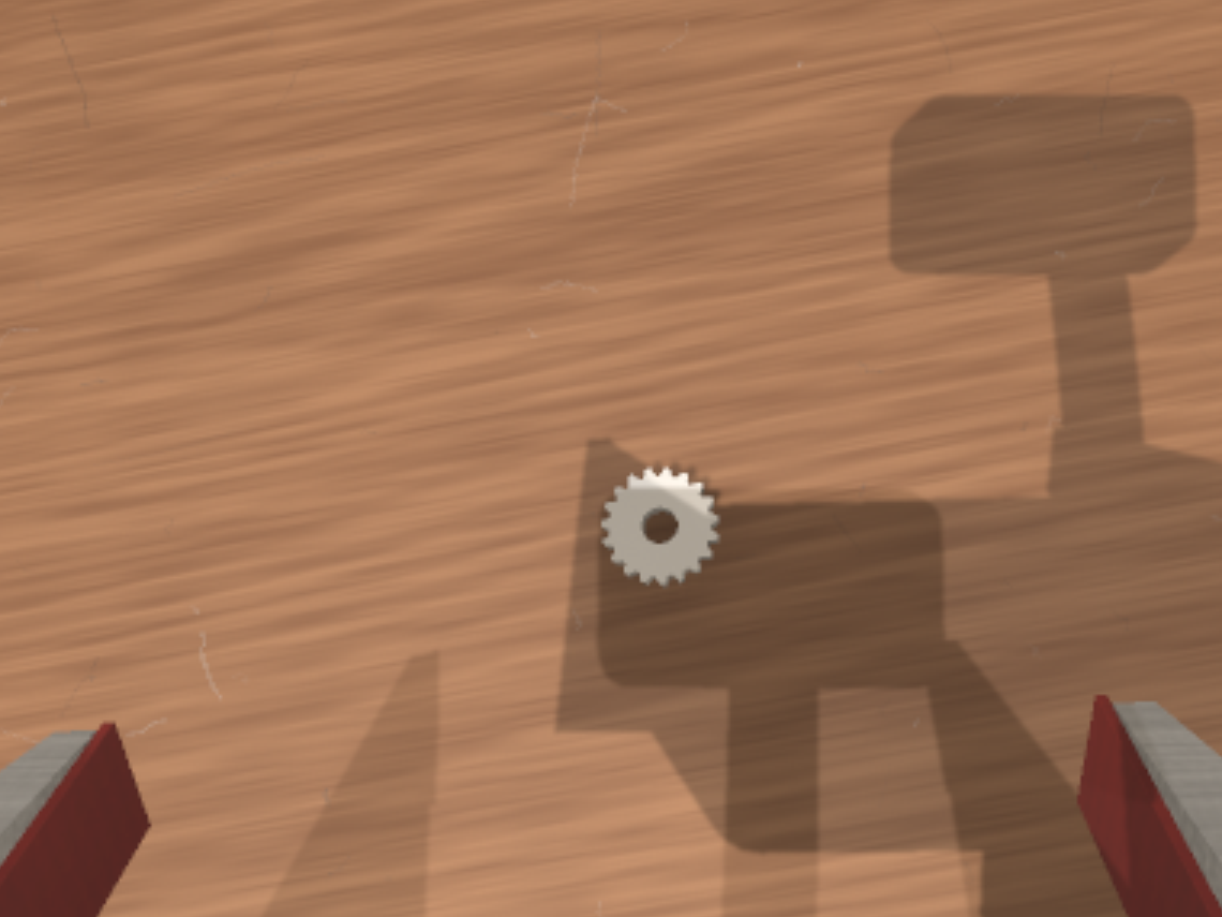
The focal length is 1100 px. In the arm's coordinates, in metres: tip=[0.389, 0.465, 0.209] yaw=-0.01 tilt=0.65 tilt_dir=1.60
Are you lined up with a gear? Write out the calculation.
Gear: at (651, 503)
Spot straight below the gripper: (681, 711)
Offset right in the picture ≈ -0.005 m
Offset up in the picture ≈ 0.044 m
Picture right, in the arm's axes = (cos(yaw), sin(yaw)) = (cos(-0.01), sin(-0.01)) = (1.000, -0.010)
Picture up, in the arm's axes = (-sin(yaw), cos(yaw)) = (0.010, 1.000)
Move = offset right · picture right + offset up · picture up = -0.005 · (1.000, -0.010) + 0.044 · (0.010, 1.000) = (-0.005, 0.044) m
Target = tip + move = (0.389, 0.465) + (-0.005, 0.044) = (0.384, 0.509) m
Length of the move = √((-0.005)² + 0.044²) = 0.044 m
Lined up (within 0.02 m)? 0.044 ≥ 0.02, so no
